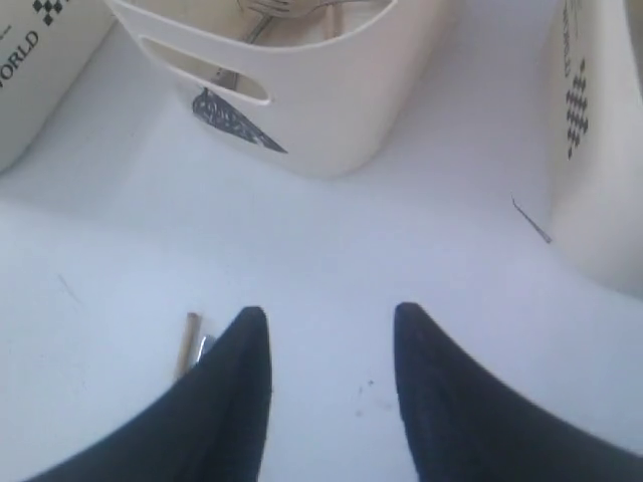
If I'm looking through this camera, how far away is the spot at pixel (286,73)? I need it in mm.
228 millimetres

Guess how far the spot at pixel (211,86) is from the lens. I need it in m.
0.278 metres

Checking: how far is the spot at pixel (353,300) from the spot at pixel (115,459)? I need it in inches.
9.9 inches

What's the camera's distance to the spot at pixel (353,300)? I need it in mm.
313 millimetres

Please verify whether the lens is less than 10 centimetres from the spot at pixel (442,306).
no

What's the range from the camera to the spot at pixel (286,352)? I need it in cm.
30.2 centimetres

